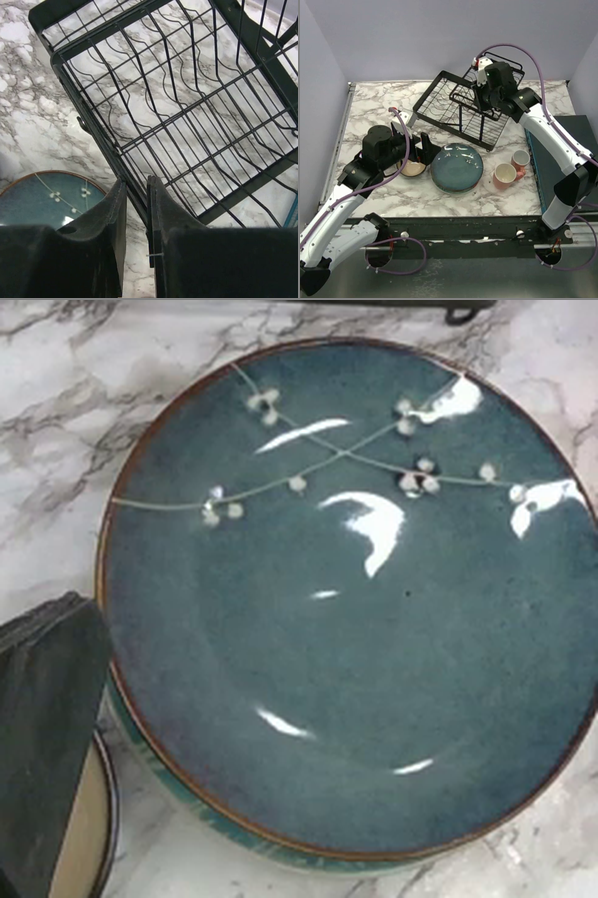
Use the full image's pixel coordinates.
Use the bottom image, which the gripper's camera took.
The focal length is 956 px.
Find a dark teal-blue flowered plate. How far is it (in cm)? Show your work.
Location: (355, 590)
Endpoints: (355, 337), (355, 869)
Apparent size = 869 - 337 = 532 px
True size ≈ 21.5 cm
Distance = focal length * true size / apparent size = 956 * 21.5 / 532 = 38.6 cm
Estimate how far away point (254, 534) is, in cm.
38.8
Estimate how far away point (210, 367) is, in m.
0.45
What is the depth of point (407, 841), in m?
0.35
